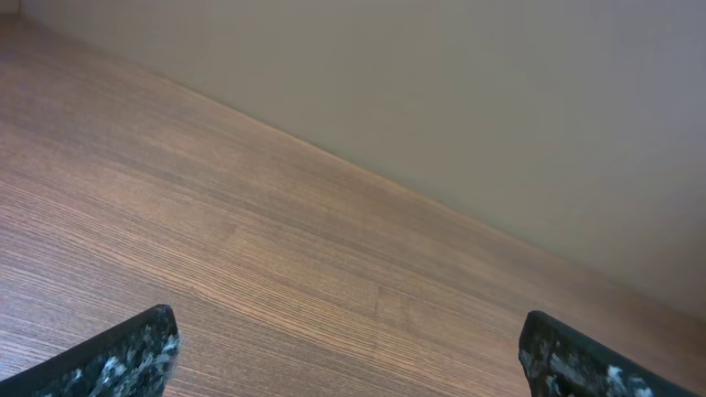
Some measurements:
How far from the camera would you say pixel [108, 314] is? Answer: 24 centimetres
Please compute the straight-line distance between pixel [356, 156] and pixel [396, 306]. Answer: 33 centimetres
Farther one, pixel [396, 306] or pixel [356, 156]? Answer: Pixel [356, 156]
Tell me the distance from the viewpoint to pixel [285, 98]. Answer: 60 centimetres
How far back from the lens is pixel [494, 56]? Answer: 55 centimetres
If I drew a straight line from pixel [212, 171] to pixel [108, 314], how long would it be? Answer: 22 centimetres
